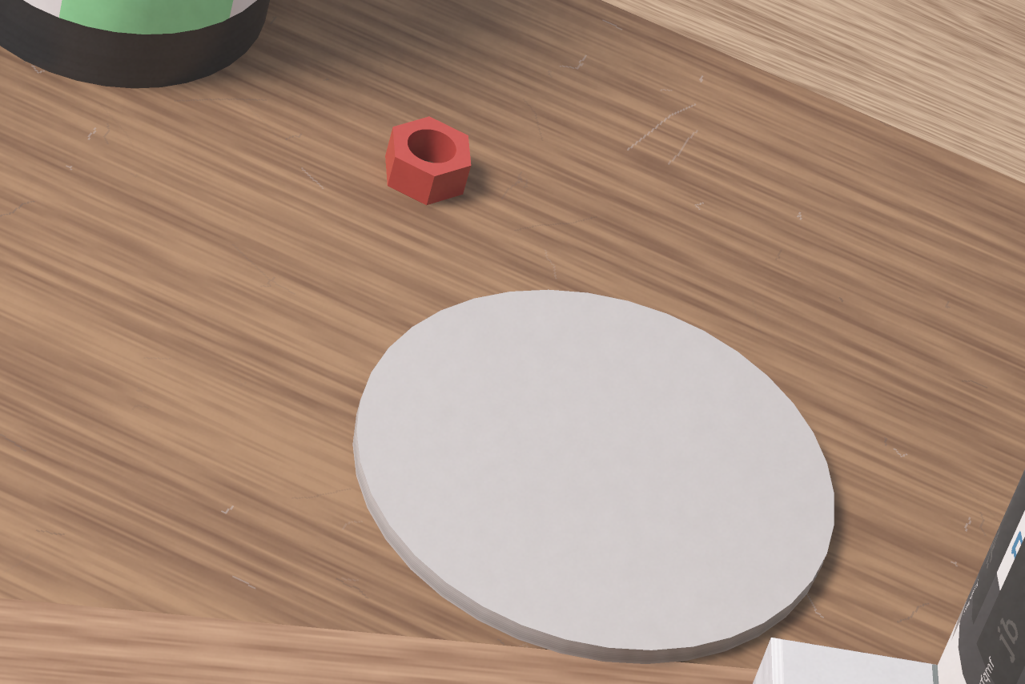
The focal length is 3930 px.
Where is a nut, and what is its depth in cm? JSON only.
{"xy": [433, 149], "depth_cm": 82.0}
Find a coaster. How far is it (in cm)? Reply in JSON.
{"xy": [593, 476], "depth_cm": 76.0}
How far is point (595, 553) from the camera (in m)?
0.746
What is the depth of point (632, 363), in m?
0.785
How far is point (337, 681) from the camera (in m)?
0.714
